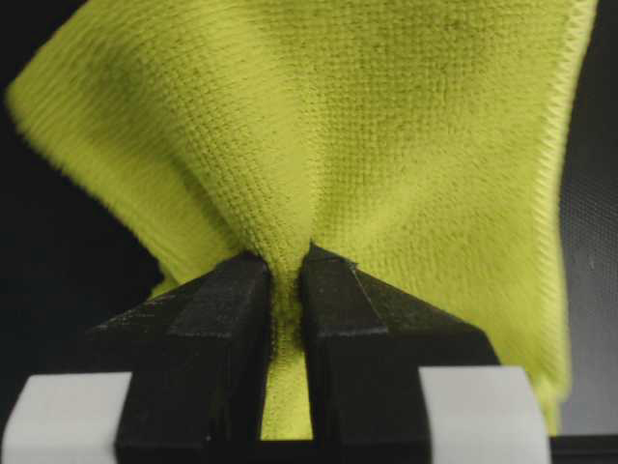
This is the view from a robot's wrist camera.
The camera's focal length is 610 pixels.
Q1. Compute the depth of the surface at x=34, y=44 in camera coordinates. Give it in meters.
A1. Roughly 0.128 meters from the viewpoint.

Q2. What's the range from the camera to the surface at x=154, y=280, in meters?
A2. I'd estimate 0.151 meters.

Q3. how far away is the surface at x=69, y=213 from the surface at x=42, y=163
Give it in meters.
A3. Looks like 0.013 meters.

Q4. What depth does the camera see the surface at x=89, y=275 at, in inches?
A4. 5.8 inches, roughly.

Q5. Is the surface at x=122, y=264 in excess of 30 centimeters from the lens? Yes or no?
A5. No

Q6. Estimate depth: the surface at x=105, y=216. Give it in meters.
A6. Roughly 0.143 meters from the viewpoint.

